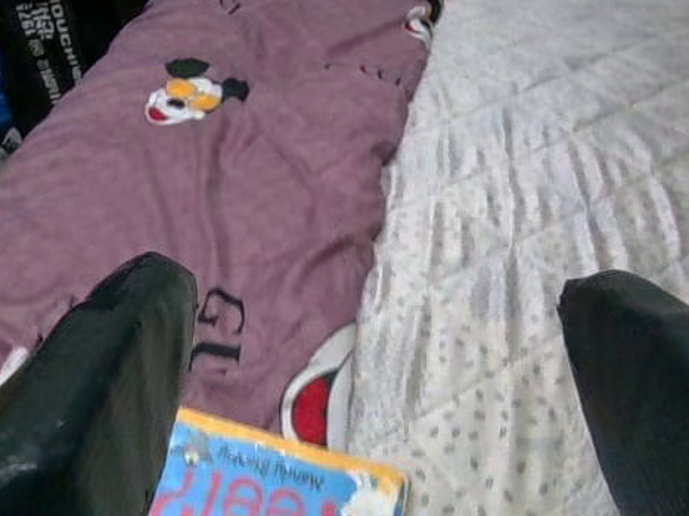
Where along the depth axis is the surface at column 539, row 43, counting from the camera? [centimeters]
About 82.2 centimeters.
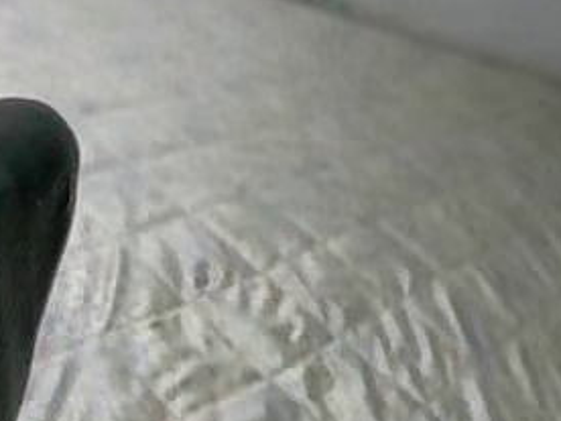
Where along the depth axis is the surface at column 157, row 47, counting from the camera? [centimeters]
About 110.4 centimeters.
